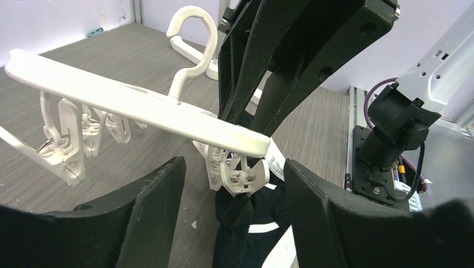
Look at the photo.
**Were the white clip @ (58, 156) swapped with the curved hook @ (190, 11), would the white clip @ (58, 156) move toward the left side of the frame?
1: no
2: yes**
1

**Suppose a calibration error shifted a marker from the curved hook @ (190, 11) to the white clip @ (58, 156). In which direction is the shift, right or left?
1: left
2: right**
1

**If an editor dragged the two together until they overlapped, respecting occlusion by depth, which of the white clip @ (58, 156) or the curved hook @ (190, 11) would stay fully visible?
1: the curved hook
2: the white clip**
2

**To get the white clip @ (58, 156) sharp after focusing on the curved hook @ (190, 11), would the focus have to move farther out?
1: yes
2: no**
2

